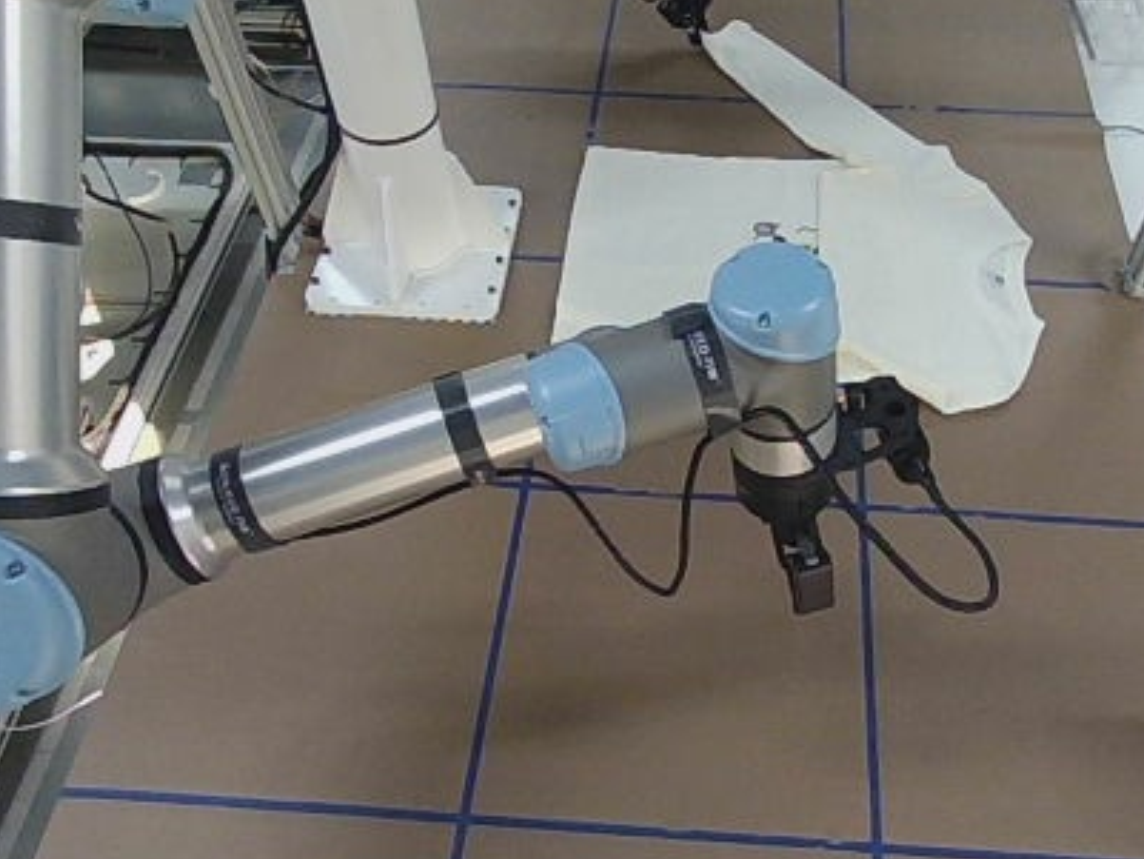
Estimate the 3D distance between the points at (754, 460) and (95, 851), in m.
0.756
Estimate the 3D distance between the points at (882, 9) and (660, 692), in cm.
138.3
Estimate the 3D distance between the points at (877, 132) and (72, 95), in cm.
131.4
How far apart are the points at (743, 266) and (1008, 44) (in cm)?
145.5
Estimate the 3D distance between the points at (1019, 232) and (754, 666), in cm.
80.5
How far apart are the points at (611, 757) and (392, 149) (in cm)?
77.9
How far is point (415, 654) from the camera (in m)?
1.122
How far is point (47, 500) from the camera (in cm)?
57.7
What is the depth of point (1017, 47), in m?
1.790
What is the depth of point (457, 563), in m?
1.188
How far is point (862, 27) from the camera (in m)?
1.846
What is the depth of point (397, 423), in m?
0.731
